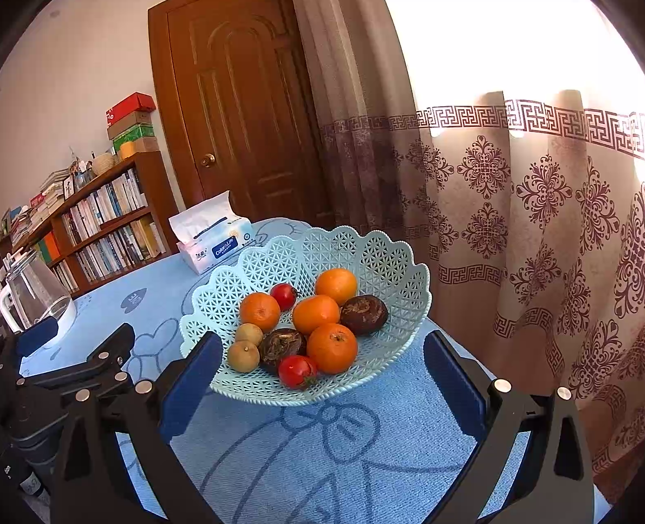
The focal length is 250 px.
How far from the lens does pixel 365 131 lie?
749 millimetres

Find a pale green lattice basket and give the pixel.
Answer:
[365,257]

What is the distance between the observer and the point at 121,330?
0.392 feet

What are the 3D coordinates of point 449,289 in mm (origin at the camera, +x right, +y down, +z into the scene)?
(344, 76, 619)

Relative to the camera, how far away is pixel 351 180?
34.69 inches

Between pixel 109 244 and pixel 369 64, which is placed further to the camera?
pixel 109 244

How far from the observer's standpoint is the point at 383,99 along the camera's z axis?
0.700 meters

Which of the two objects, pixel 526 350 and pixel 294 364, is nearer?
pixel 294 364

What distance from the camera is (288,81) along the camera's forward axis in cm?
100.7

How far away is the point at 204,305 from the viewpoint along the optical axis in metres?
0.223

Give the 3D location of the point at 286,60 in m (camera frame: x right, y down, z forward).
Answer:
(-0.178, -1.006, 0.950)

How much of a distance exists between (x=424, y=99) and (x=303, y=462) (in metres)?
0.698

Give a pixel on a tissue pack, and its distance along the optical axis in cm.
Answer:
[213, 241], 38.6 cm

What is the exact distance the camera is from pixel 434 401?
0.140 meters

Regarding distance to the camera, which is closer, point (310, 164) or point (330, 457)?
point (330, 457)

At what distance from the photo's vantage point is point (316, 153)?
1.193 meters

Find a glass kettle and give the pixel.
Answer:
[35,290]

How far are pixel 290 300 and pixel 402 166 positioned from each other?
706 mm

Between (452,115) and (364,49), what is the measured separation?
0.466 m

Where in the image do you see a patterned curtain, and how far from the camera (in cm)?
[528, 200], 28.2 cm

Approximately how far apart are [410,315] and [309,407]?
0.102 meters

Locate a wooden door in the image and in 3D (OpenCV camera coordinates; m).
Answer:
[242,110], at (-0.396, -0.751, 1.039)
